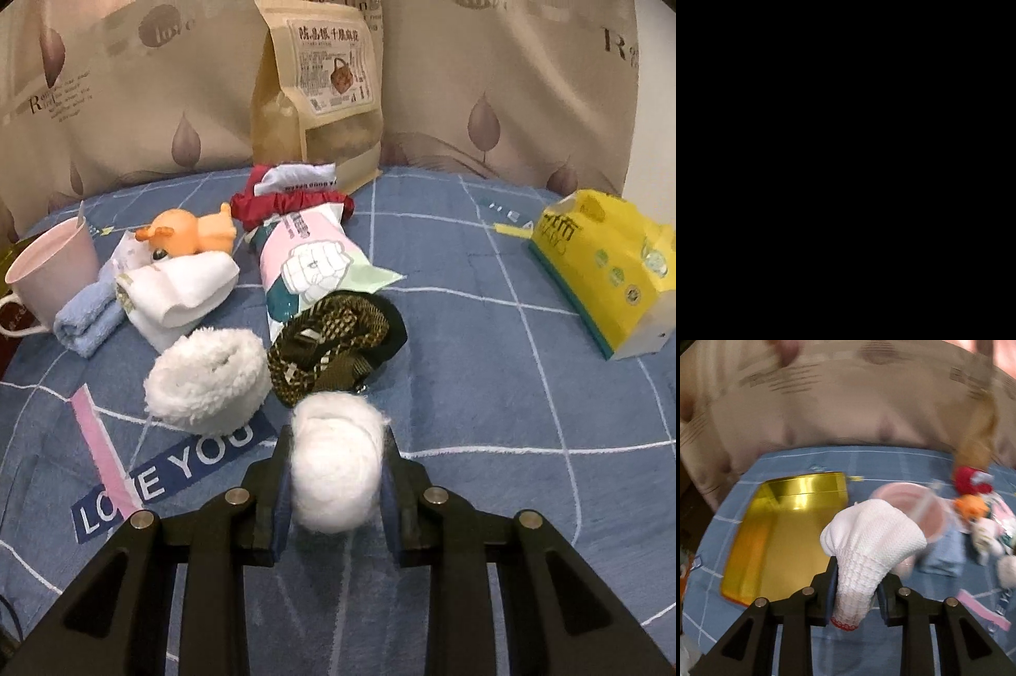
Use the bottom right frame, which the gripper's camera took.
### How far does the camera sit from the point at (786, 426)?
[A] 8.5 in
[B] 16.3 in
B

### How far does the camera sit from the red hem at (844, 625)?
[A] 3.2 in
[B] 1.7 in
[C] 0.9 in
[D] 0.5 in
A

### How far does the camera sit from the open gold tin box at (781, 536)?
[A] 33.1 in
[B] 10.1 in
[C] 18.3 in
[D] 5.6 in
B

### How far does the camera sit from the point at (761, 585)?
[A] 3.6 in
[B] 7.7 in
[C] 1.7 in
B

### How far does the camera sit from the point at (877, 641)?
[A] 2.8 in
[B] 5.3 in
B

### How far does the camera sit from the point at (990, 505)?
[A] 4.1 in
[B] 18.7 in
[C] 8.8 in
C

